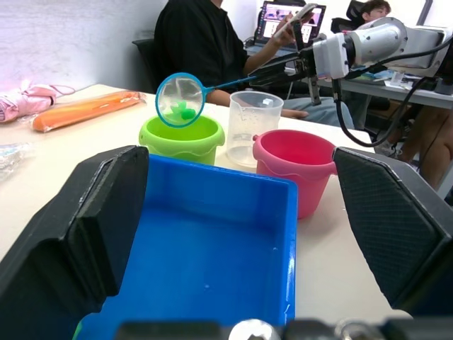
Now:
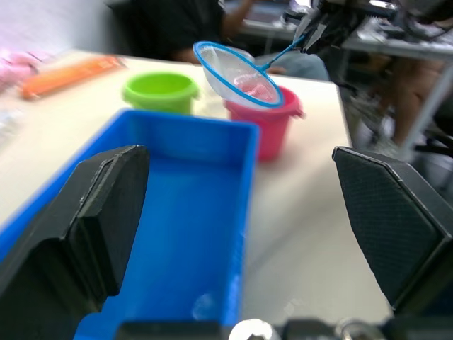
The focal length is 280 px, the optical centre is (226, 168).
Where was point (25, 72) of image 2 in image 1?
[42, 104]
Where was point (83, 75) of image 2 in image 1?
[102, 110]
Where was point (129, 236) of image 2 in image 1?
on the gripper
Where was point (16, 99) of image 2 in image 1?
[29, 132]
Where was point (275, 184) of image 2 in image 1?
[313, 254]
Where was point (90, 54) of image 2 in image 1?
[113, 89]
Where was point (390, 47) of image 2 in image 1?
[415, 95]
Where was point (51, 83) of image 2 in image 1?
[67, 117]
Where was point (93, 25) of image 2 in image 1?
[118, 61]
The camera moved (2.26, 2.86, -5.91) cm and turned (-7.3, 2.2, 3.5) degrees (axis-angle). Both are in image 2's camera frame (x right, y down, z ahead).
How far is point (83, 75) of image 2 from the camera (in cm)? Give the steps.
Match in image 1: (102, 110)
Lens distortion: small
Corrected for the turn = (102, 110) rotated by (7.3, -2.2, -3.5) degrees = (80, 79)
Disparity in y = 79 − 75 = 4 px, too small to triangulate
Depth by eye ≈ 67.6 cm
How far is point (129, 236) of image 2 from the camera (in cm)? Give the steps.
Match in image 1: it moves with the camera, so can't triangulate
Depth by eye ≈ 7.7 cm
